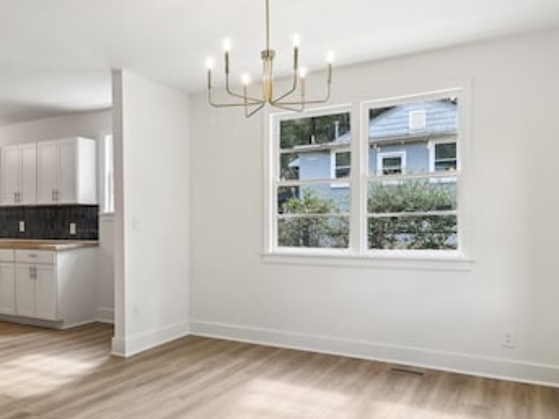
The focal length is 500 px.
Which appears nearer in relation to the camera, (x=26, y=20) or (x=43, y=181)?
(x=26, y=20)

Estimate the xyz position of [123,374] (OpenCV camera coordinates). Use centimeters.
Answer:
(-123, 129, 377)

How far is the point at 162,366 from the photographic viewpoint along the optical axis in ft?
13.2

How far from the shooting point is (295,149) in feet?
15.9

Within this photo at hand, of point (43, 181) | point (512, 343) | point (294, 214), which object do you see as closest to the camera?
point (512, 343)

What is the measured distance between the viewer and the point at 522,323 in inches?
154

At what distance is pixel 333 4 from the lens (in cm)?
330

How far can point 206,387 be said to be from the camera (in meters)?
3.53

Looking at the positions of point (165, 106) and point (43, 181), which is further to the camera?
point (43, 181)

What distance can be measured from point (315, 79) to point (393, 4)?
1421 mm

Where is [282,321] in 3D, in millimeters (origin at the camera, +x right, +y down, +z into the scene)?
(14, 1070, 4762)

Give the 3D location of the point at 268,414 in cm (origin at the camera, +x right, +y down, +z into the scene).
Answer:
(-8, 127, 307)

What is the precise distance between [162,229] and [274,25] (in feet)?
7.40

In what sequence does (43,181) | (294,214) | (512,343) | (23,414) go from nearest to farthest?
(23,414) < (512,343) < (294,214) < (43,181)

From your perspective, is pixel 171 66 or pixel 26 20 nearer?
pixel 26 20

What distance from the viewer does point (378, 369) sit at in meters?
4.10

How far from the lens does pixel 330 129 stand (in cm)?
475

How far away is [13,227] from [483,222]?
5894 mm

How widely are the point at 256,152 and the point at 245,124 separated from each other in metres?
0.31

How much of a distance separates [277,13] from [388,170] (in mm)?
1707

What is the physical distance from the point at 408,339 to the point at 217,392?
1.70m

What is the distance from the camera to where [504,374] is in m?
3.94

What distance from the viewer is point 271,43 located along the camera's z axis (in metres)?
3.92
